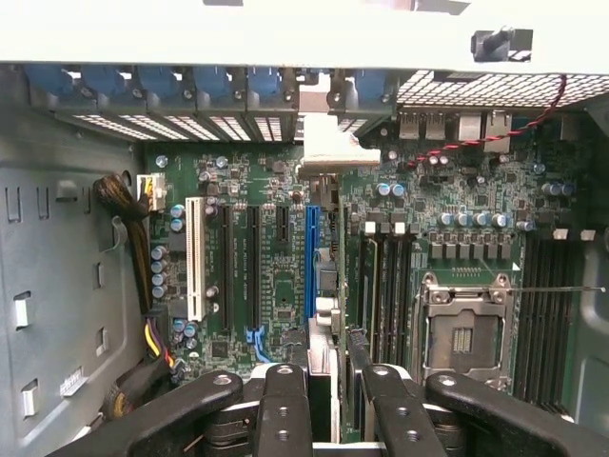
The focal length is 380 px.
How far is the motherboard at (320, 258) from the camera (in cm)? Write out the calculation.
True span ~ 29.2 cm
Opposite edges: (153, 259), (553, 257)
Apparent span = sqrt((553 - 153)**2 + (259 - 257)**2) = 400 px
Depth = focal length * true span / apparent span = 380 * 29.2 / 400 = 27.7 cm
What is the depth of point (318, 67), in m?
0.114
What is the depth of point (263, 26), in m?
0.111
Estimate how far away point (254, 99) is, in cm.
15.3
